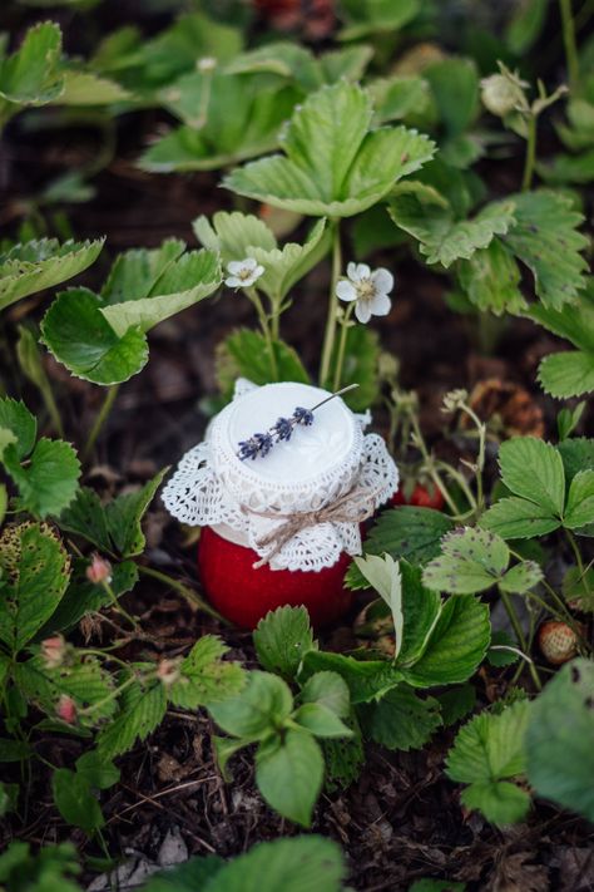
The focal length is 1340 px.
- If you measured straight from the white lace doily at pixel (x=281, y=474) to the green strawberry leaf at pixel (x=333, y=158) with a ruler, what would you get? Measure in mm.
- In the real scene, the white lace doily at pixel (x=281, y=474) and the green strawberry leaf at pixel (x=333, y=158) are separated by 177 mm, point to point.
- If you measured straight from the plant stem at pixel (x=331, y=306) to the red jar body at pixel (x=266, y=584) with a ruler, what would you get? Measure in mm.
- In the real scene, the plant stem at pixel (x=331, y=306) and the red jar body at pixel (x=266, y=584) are separated by 153 mm, point to point.
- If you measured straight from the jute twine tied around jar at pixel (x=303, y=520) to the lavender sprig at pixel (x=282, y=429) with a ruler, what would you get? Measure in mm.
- In the real scene, the jute twine tied around jar at pixel (x=303, y=520) and the lavender sprig at pixel (x=282, y=429) are separated by 40 mm, point to point.
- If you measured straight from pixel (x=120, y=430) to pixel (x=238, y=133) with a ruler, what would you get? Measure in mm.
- In the real scene, pixel (x=120, y=430) and pixel (x=238, y=133) are separated by 180 mm, point to point.
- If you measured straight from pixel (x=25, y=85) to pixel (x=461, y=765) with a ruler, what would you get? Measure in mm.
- In the real scene, pixel (x=25, y=85) and pixel (x=461, y=765) are separated by 397 mm, point to point.
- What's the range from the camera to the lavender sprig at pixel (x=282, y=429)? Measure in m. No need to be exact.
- From the viewpoint of this photo, the lavender sprig at pixel (x=282, y=429) is 0.57 m away.
